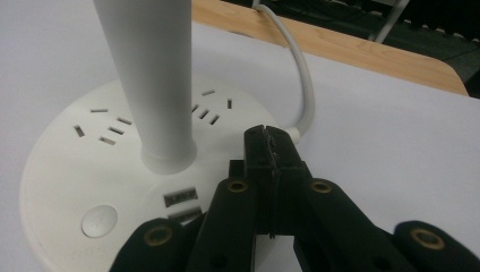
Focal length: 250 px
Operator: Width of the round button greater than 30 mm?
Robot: No
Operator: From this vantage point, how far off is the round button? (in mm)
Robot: 91
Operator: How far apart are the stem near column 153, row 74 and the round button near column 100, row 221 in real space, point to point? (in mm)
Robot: 61
